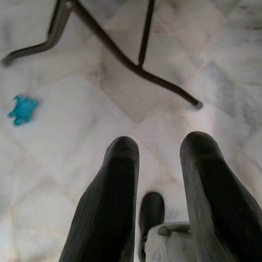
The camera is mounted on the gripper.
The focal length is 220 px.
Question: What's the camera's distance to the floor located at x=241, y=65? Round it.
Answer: 77 cm

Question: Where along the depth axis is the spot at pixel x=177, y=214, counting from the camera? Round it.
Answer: 65 cm

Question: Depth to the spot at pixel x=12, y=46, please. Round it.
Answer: 80 cm

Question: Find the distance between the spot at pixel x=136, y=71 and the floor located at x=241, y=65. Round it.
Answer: 45 cm

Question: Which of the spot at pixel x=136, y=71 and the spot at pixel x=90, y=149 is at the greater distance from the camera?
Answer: The spot at pixel x=90, y=149

